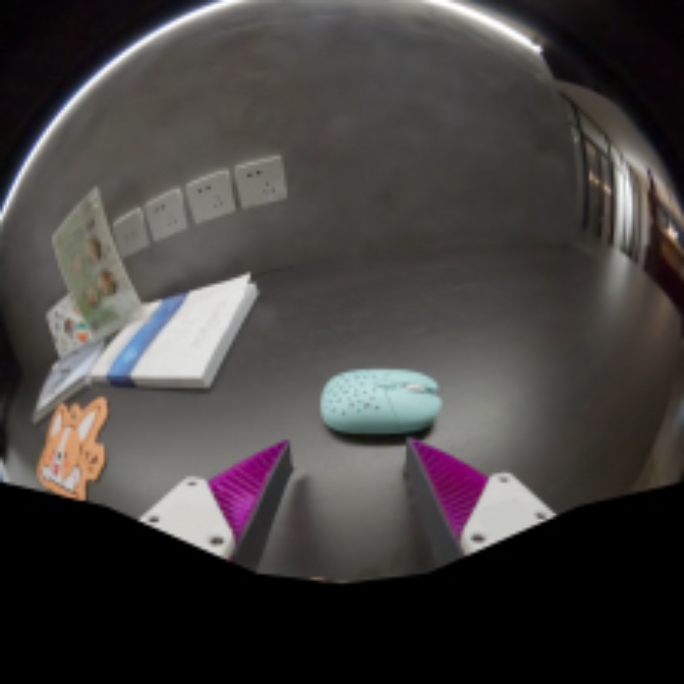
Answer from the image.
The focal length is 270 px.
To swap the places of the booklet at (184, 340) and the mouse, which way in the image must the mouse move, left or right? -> left
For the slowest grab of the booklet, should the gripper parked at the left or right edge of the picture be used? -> right
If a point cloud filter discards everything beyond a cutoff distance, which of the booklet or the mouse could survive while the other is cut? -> the mouse
